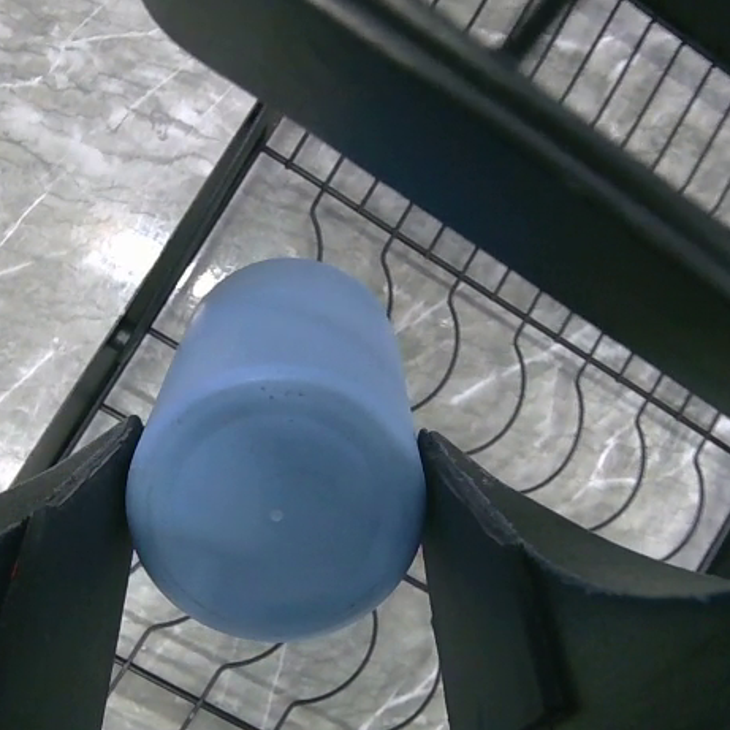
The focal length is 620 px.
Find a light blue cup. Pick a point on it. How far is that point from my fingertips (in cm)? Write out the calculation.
Where the fingertips would meet: pixel (285, 442), depth: about 14.9 cm
Light blue cup: pixel (274, 499), depth: about 12.0 cm
Forward = object depth - fingertip depth = 12.0 - 14.9 = -2.9 cm
Right of the fingertips: about -0.1 cm
Down from the fingertips: about 0.8 cm
Straight-line distance = sqrt(forward^2 + right^2 + down^2) = sqrt((-2.9)^2 + (-0.1)^2 + 0.8^2) = 3.0 cm
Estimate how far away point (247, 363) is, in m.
0.12
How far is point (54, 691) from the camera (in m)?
0.09
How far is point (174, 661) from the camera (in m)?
0.28
